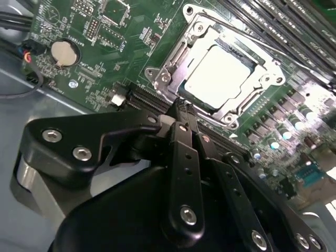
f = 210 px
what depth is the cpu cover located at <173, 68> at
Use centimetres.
About 16.7cm.
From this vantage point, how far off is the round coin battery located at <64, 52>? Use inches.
6.4in from the camera.
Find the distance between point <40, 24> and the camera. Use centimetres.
Looks like 15.9cm.
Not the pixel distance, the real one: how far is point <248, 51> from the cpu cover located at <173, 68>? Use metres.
Roughly 0.060m.
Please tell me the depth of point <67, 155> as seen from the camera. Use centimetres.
Maybe 6.7cm.
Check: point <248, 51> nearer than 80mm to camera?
No.
